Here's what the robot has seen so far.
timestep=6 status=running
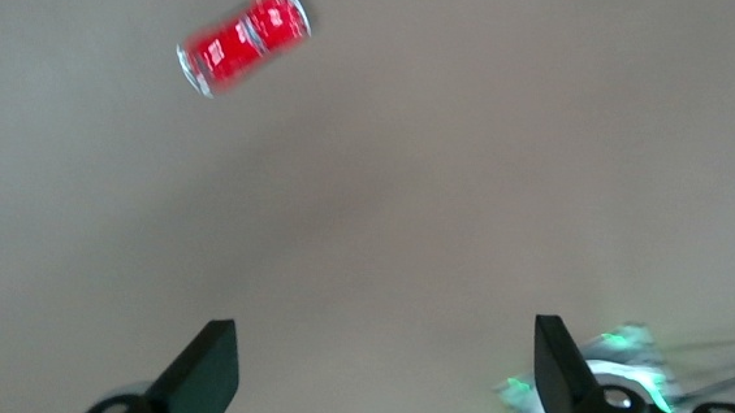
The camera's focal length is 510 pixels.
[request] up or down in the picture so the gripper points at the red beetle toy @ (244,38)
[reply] up
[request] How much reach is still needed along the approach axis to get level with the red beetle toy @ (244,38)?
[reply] 28.6 cm
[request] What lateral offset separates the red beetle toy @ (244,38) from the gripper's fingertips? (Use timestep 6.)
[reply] left 14.4 cm
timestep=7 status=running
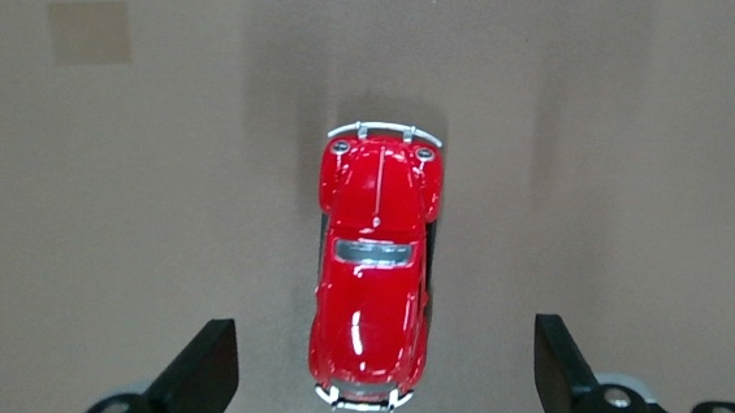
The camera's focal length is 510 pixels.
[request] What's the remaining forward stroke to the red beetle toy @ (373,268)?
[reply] 1.0 cm
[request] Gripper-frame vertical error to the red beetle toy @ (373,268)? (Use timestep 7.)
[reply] up 1.6 cm
